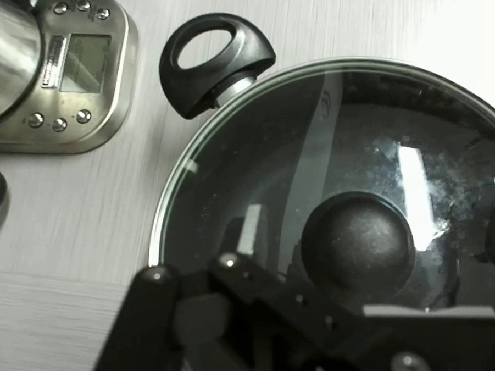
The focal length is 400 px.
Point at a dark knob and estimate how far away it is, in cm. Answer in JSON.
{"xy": [357, 244], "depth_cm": 21.1}
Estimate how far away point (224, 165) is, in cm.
28.7
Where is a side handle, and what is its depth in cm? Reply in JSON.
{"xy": [205, 82], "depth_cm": 27.9}
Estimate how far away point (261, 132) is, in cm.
28.9
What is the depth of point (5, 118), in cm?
38.1
